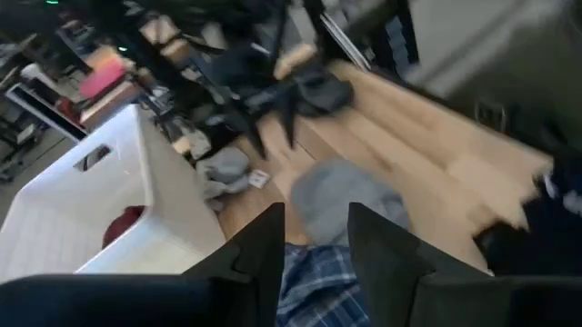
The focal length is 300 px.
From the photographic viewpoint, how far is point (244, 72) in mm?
351

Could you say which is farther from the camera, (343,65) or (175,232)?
(343,65)

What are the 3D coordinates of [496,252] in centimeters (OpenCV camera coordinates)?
(22.5, 9.6, 32.3)

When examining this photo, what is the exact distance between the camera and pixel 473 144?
443 mm

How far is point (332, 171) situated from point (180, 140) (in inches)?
19.60

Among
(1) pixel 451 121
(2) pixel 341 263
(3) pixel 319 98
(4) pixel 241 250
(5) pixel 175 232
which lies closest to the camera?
(4) pixel 241 250

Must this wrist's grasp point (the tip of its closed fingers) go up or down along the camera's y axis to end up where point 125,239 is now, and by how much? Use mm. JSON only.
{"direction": "down", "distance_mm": 66}

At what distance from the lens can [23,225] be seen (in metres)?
0.52

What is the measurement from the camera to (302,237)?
0.48m

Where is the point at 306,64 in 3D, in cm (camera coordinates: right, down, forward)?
(3.3, -26.6, 76.1)

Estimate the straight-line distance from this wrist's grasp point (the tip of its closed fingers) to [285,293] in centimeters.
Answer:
24.2

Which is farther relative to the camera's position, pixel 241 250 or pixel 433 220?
pixel 433 220

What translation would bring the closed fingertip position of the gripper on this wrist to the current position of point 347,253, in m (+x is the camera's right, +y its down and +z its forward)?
(0.051, 0.078, 0.219)

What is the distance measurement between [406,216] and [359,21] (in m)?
0.58

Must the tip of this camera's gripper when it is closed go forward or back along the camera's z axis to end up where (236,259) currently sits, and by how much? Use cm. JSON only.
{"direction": "back", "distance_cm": 4.5}

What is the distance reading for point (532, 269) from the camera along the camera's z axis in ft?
0.96

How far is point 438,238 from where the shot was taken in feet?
1.27

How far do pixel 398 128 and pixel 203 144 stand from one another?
0.46 meters

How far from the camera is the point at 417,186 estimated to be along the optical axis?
0.44 m

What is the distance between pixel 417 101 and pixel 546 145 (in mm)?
210

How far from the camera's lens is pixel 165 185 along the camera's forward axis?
418mm

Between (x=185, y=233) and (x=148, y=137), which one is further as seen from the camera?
(x=148, y=137)

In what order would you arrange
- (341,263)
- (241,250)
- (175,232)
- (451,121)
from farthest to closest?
(451,121), (175,232), (341,263), (241,250)

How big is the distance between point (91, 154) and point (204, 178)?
24.5 centimetres

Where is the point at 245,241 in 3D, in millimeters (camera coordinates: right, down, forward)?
(-12, 19, 73)

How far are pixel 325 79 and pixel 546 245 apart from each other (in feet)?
1.62

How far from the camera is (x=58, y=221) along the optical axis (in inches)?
23.13
